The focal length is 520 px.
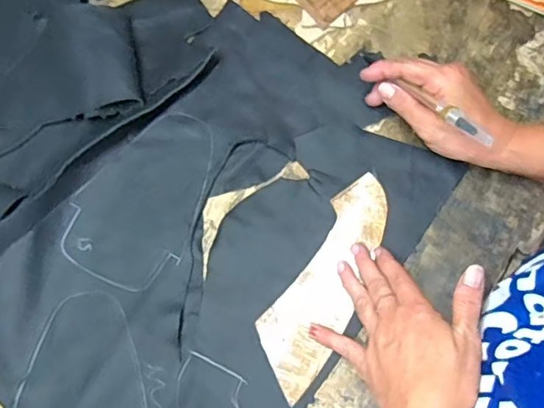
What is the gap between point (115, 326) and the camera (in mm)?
437

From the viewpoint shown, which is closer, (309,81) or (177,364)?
(177,364)

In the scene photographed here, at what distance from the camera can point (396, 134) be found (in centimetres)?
45.5

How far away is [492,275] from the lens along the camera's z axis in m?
0.408

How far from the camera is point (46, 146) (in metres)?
0.485

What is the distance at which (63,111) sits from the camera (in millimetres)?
493

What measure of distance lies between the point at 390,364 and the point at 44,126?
1.198ft

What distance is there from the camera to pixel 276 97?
0.474m

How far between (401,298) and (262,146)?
0.182m

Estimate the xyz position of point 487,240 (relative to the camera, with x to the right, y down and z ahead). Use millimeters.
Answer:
(178, 30, 417)

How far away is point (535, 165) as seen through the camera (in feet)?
1.267

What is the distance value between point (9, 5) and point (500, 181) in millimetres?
478

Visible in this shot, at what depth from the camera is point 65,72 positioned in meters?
0.497

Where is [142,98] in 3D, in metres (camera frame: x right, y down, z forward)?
(-0.112, -0.093, 0.471)

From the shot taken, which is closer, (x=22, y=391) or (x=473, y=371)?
(x=473, y=371)

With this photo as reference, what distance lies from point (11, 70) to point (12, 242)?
16.8cm

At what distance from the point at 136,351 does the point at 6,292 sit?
0.117 metres

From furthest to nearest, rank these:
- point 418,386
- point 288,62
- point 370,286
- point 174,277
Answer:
point 288,62, point 174,277, point 370,286, point 418,386

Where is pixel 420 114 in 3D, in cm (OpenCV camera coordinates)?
(11.8, -7.1, 40.5)

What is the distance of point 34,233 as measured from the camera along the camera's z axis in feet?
1.481

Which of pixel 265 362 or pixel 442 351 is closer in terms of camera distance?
pixel 442 351

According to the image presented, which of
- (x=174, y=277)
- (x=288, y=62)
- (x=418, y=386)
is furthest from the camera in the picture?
(x=288, y=62)

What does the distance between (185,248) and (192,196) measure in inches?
1.82
